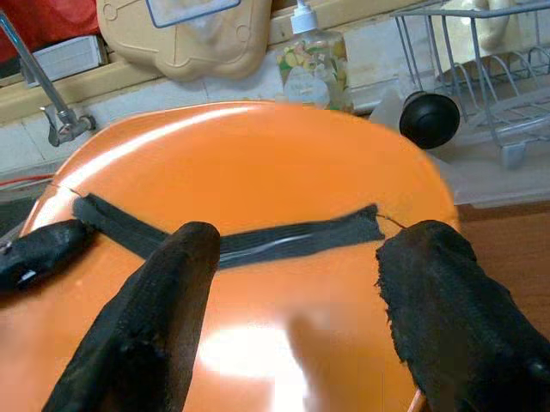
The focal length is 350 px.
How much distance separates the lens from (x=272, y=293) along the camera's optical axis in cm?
15.1

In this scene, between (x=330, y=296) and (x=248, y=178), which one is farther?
(x=248, y=178)

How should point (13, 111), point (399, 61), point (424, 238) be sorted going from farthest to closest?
1. point (13, 111)
2. point (399, 61)
3. point (424, 238)

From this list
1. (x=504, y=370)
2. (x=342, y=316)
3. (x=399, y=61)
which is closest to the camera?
(x=504, y=370)

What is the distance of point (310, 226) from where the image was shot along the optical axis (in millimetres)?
164

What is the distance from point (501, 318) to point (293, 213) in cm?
11.6

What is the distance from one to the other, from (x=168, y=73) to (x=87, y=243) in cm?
41.3

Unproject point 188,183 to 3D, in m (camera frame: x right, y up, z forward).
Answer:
(-0.054, 0.012, 0.215)

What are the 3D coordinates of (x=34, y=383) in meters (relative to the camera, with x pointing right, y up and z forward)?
(-0.119, -0.089, 0.171)

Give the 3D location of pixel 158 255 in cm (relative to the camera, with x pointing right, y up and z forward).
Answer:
(-2.7, -1.2, 7.9)

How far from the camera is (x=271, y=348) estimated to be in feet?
0.45

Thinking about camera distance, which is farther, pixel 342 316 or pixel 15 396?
pixel 15 396

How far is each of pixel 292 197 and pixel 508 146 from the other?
0.651ft

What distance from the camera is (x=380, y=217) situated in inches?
6.00

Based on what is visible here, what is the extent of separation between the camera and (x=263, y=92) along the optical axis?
55.1 centimetres

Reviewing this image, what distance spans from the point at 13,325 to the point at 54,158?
60.5cm

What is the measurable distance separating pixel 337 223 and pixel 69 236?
156 mm

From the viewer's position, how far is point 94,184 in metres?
0.23

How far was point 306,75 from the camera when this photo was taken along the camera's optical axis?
39.9cm

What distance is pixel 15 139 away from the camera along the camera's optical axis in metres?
0.69

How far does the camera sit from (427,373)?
0.242 feet

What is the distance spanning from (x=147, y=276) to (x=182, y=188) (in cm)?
14.9

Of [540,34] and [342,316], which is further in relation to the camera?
[540,34]
